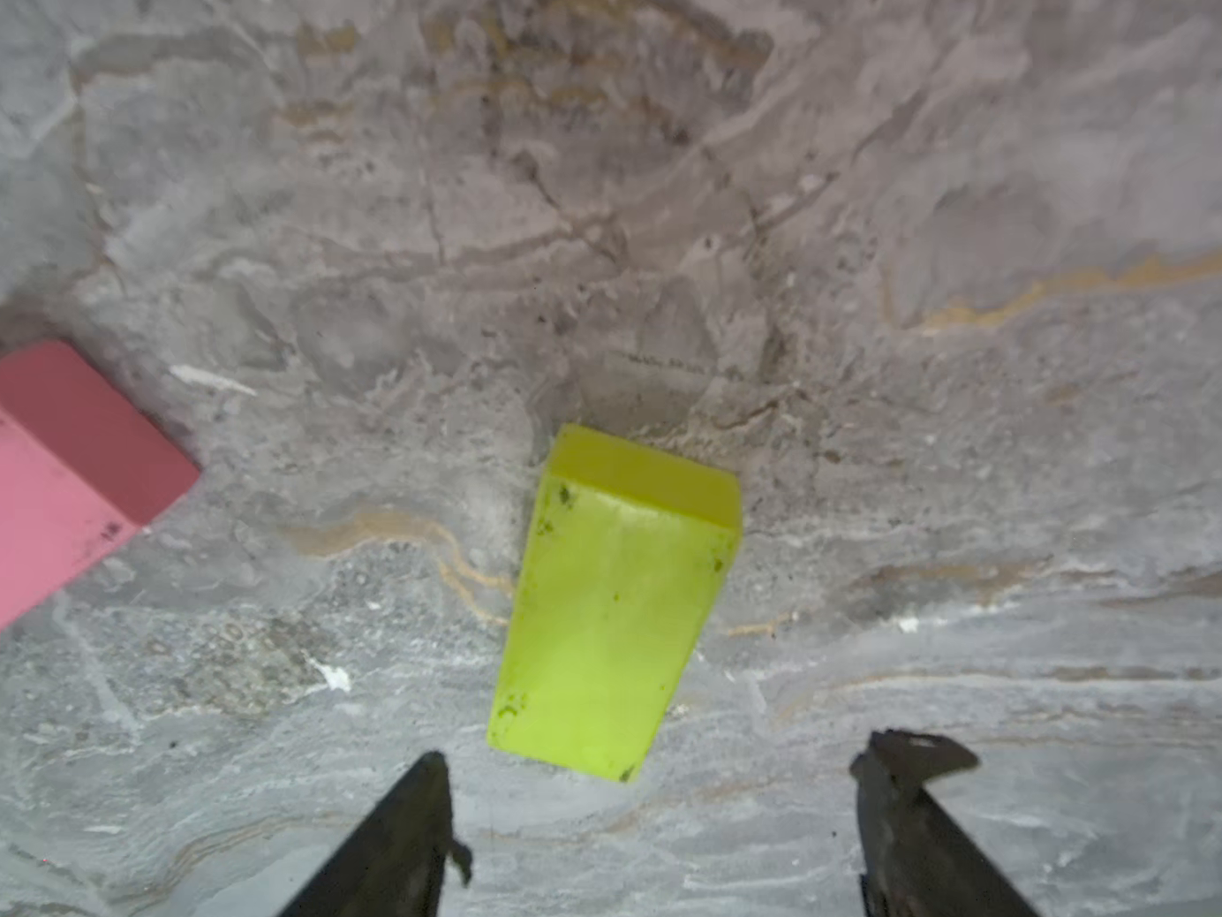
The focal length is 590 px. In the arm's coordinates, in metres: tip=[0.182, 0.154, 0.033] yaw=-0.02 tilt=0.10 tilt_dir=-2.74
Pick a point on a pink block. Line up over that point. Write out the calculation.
Pink block: pixel (0, 494)
Spot straight below the gripper: (667, 738)
Offset right in the picture: about -0.102 m
Offset up in the picture: about 0.041 m
Picture right, in the arm's axes = (cos(yaw), sin(yaw)) = (cos(-0.02), sin(-0.02)) = (1.000, -0.020)
Picture up, in the arm's axes = (-sin(yaw), cos(yaw)) = (0.020, 1.000)
Move = offset right * picture right + offset up * picture up = -0.102 * (1.000, -0.020) + 0.041 * (0.020, 1.000) = (-0.101, 0.043) m
Goal = tip + move = (0.182, 0.154) + (-0.101, 0.043) = (0.081, 0.197) m
Distance to move = sqrt((-0.101)^2 + 0.043^2) = 0.110 m
Lined up before the move (within 0.02 m)? 0.110 >= 0.02, so no
